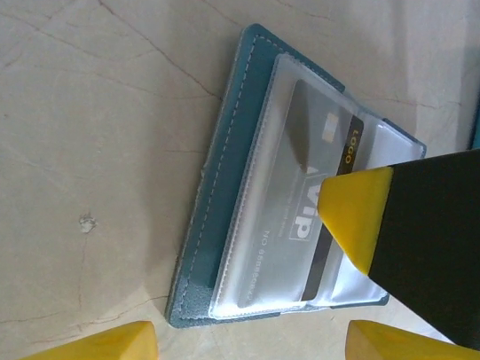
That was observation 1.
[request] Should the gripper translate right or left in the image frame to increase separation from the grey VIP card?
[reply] left
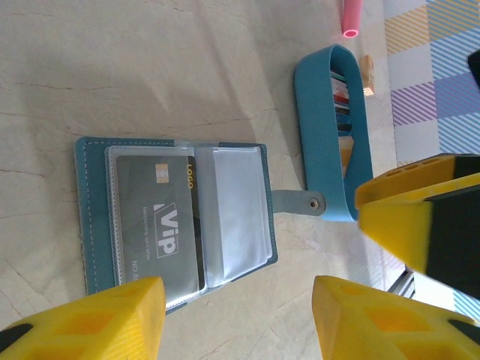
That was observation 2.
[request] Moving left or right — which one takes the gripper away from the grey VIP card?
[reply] right
